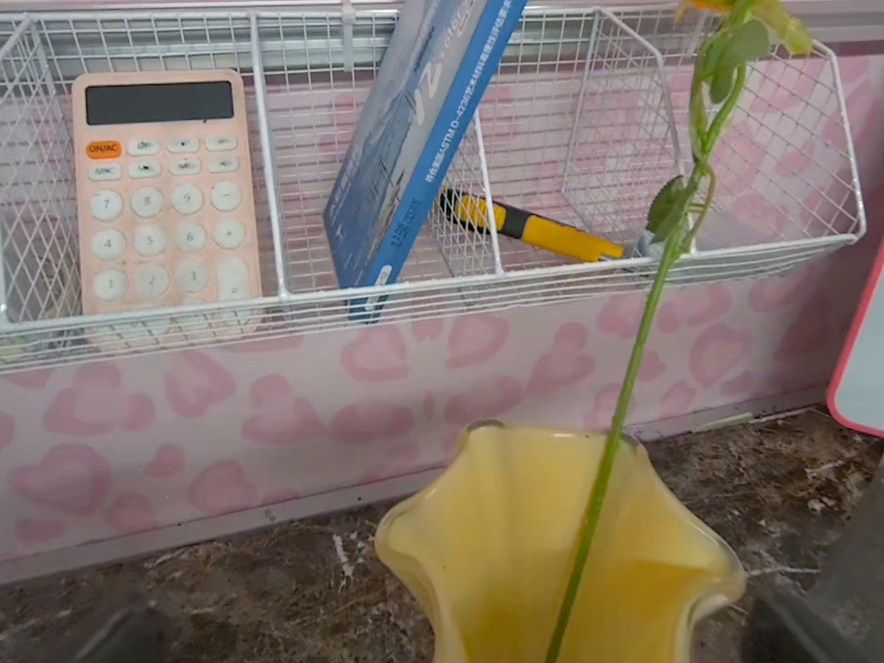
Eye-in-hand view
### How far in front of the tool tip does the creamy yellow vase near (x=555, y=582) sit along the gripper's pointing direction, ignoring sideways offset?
about 16.3 centimetres

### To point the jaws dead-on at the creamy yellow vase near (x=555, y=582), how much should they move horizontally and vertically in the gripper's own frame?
5.5 centimetres right / 19.9 centimetres down

